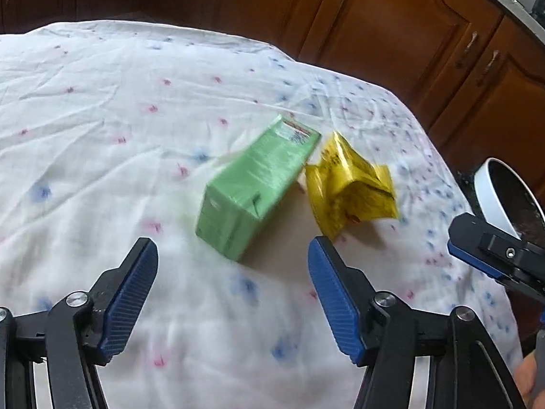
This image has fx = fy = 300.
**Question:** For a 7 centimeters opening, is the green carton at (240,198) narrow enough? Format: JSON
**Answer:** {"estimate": true}

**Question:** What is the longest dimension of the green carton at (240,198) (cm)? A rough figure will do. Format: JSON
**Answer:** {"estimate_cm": 9}

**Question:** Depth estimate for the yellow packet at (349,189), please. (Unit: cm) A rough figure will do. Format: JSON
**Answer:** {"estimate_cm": 17}

